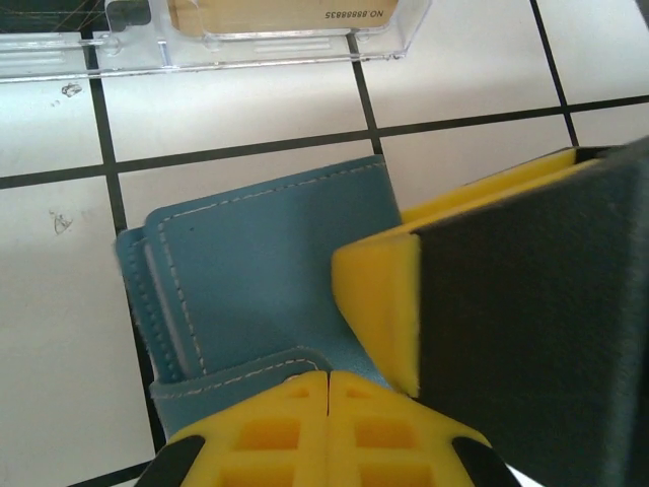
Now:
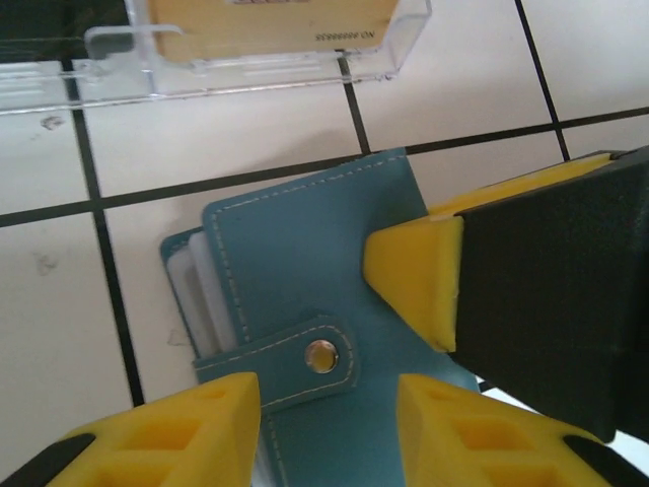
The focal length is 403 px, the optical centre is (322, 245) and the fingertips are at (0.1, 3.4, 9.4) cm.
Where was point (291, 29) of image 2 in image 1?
[301, 6]
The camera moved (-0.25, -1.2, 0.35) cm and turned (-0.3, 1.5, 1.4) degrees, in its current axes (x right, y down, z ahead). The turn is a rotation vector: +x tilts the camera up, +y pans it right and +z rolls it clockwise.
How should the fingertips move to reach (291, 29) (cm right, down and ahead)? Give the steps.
In image 1: (301, 6)
Lens distortion: small
Corrected for the turn = (301, 6) rotated by (0.3, -1.5, -1.4) degrees = (284, 3)
Shift in y = 3 - 29 = -26 px
Pixels from centre = 3 - 245 = -242 px
Depth = (focal length · move down - pixels from centre · move ahead) / shift = (403 · (-1.2) - (-242) · 0.35) / (-26) = (-483.6 - (-84.7)) / (-26) = -398.9 / (-26) = 15.3 cm
Right of the camera = (x - centre x) · depth / focal length = (291 - 322) · 15.3 / 403 = -1.2 cm
Down from the camera = (y - centre y) · depth / focal length = (29 - 245) · 15.3 / 403 = -8.2 cm
Offset = (right, down, depth) - fingertips = (-1.2, -8.2, 15.3) - (0.1, 3.4, 9.4) = (-1.3, -11.6, 5.9) cm
If I closed now, would that point be between the fingertips? no
